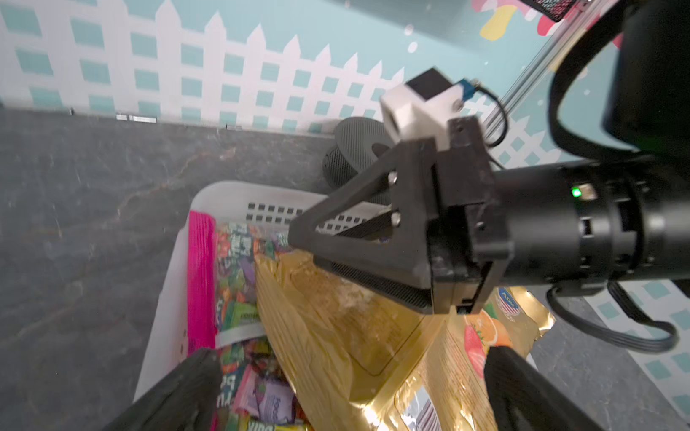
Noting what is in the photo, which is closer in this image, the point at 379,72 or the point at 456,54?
the point at 379,72

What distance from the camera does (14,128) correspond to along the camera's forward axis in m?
0.35

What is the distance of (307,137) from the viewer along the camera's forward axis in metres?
0.57

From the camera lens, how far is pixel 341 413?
16.0 centimetres

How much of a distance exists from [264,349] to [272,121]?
18.41 inches

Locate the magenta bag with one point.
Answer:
(200,280)

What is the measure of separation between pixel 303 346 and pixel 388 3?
532mm

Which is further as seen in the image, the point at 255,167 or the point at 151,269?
the point at 255,167

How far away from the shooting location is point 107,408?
240 millimetres

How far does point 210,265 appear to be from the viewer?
0.23 metres

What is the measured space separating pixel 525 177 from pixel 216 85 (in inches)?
19.65

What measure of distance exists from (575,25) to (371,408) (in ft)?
2.92

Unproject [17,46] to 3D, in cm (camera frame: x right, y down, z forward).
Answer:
(-41.2, -20.0, 35.3)

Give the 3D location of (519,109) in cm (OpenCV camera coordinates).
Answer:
(49.5, -28.2, 78.4)

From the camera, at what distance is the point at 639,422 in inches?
17.65

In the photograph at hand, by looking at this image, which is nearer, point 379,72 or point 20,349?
point 20,349

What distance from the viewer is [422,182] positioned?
0.430ft

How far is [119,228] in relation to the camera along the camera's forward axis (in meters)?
0.33
